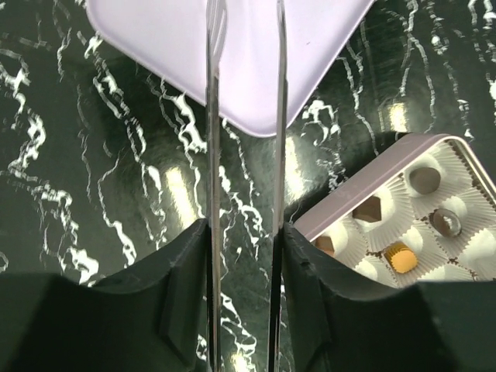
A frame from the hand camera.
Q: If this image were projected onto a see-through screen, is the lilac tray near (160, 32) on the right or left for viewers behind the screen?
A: right
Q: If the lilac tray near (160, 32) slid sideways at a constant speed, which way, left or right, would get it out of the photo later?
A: right
